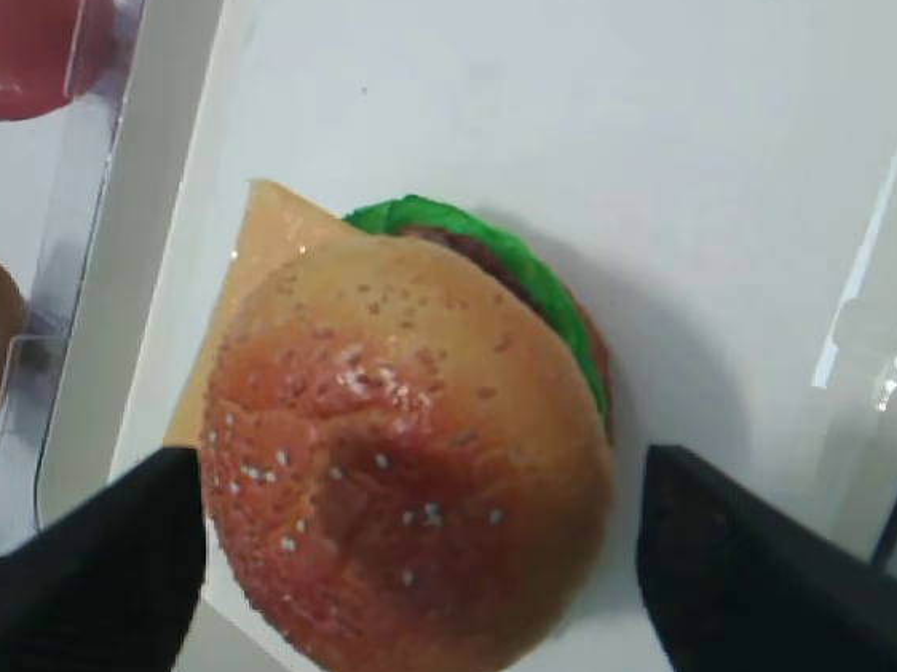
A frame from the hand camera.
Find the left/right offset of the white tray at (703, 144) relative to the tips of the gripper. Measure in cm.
right by 6.7 centimeters
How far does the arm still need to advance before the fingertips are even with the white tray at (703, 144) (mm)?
roughly 83 millimeters
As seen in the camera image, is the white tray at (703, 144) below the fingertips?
no
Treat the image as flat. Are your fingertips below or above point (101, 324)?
below
